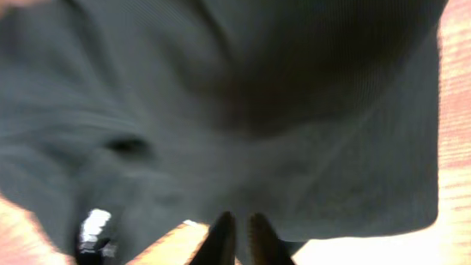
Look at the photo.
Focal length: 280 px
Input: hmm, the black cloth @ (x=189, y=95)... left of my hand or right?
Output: From what I can see, left.
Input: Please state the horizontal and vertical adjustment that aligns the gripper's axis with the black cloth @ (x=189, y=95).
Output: It's 2.8cm to the left and 2.4cm up.
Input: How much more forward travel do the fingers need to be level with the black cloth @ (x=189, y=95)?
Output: Close to 6.8cm.
